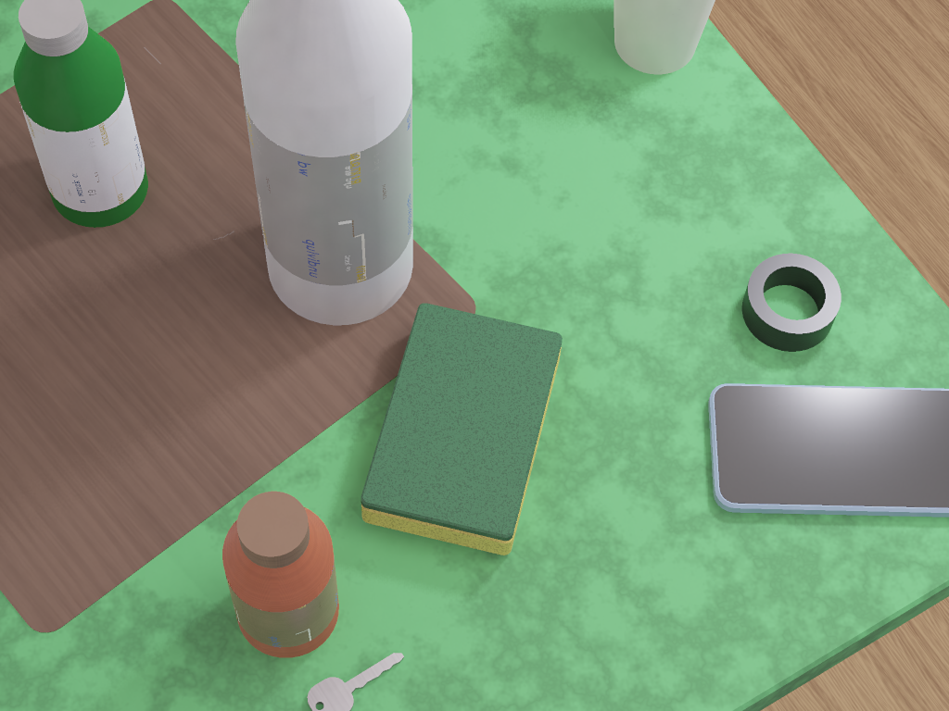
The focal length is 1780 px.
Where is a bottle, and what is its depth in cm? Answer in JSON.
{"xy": [79, 115], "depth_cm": 85.5}
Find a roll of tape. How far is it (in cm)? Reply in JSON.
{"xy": [800, 278], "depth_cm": 92.7}
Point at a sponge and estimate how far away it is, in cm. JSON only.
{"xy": [461, 429], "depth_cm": 86.1}
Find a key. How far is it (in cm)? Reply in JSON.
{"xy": [343, 692], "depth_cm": 82.0}
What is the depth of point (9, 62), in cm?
99.0
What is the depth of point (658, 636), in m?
0.840
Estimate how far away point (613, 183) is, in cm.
96.3
